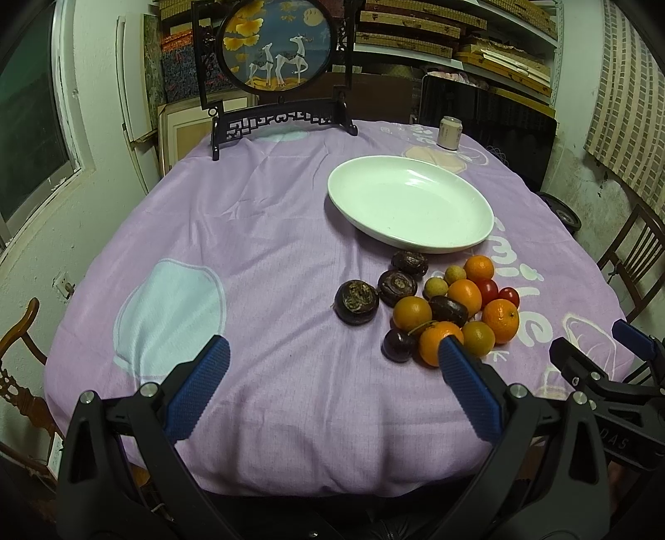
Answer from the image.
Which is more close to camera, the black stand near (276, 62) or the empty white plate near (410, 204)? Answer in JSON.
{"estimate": "empty white plate"}
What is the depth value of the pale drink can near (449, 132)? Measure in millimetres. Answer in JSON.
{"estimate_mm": 582}
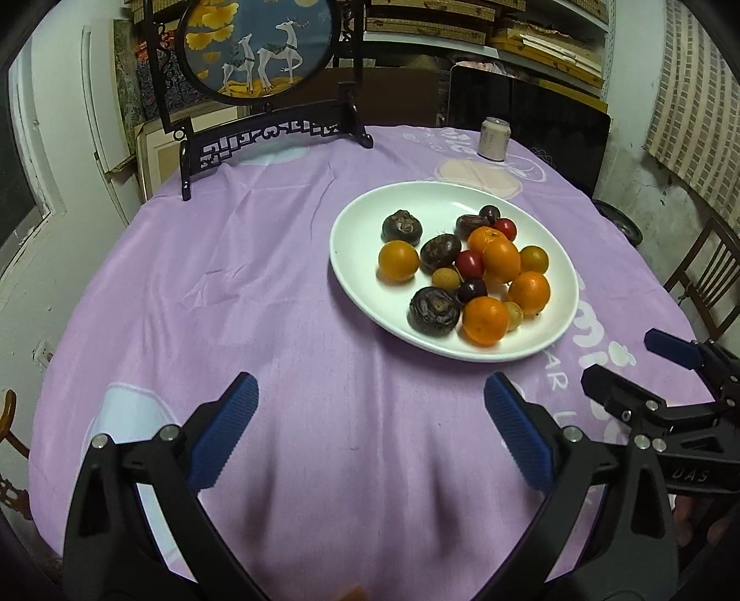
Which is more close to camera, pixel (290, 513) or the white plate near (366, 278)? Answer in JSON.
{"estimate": "pixel (290, 513)"}
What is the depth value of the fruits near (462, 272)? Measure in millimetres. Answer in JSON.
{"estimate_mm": 250}
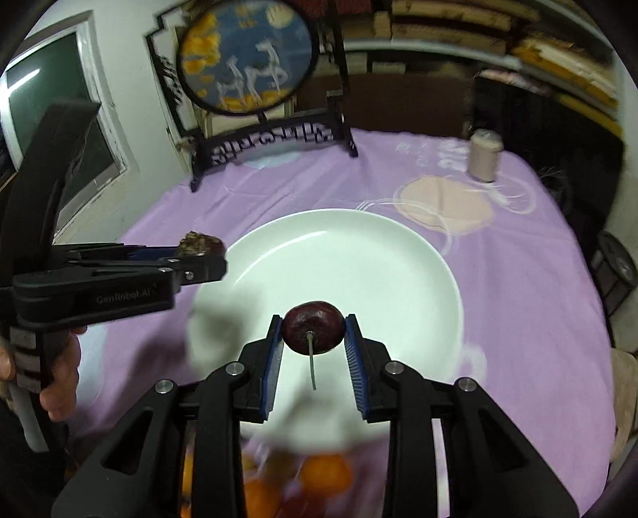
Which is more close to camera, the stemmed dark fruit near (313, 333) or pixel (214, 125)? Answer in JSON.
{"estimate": "stemmed dark fruit near (313, 333)"}
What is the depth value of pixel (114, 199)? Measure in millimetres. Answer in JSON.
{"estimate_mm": 969}
